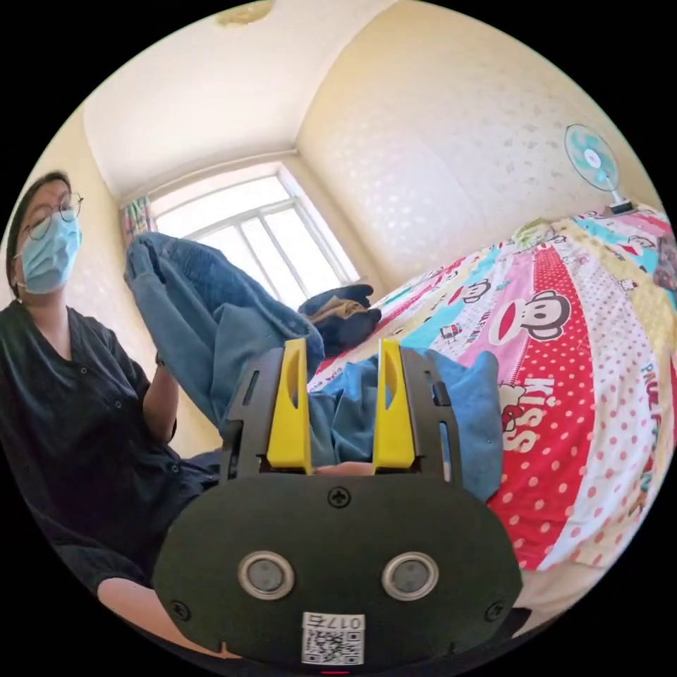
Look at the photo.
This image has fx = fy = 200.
Between the spot at (404, 450) and the spot at (419, 209), the greater distance from the camera belongs to the spot at (419, 209).
From where the picture was taken, the spot at (410, 249) is about 162 centimeters away.
The extra depth of the spot at (334, 196) over the spot at (429, 226) is 58 centimeters.
The picture puts the spot at (448, 248) at a depth of 131 centimeters.
The z-distance from the camera to the spot at (259, 224) is 181 centimeters.
